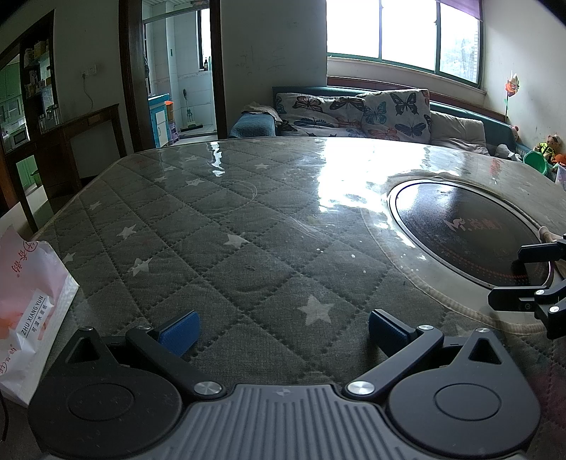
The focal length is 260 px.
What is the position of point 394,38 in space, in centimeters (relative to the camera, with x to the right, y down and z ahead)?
(118.8, -227.9, 197.0)

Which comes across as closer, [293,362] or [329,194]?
[293,362]

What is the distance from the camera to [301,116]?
1654mm

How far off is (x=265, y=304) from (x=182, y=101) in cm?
466.6

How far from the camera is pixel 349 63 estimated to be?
2.118 m

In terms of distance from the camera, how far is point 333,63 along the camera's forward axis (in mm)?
2125

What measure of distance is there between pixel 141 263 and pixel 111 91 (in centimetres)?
244.2

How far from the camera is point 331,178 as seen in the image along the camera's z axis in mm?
358

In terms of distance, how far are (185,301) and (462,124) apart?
2347mm

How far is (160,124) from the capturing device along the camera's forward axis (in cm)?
284.2

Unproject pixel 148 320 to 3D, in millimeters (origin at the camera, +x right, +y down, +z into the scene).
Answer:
(-99, 51, 169)

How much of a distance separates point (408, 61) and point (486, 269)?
121.02 inches

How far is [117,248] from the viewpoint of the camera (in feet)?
0.779

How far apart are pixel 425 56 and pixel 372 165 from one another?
2.988m

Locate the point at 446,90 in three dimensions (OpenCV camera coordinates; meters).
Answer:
(1.839, -1.798, 2.166)

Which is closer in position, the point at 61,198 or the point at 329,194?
the point at 329,194

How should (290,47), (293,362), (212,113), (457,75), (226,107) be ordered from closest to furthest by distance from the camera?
(293,362) → (290,47) → (226,107) → (457,75) → (212,113)

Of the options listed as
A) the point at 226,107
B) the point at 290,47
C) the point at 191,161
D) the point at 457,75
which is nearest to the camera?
the point at 191,161

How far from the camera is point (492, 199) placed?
0.333 meters

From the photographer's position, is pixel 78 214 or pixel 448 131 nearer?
pixel 78 214

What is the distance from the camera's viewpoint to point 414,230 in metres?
0.259

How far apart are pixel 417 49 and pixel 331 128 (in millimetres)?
1848

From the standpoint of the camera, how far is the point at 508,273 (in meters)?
0.199
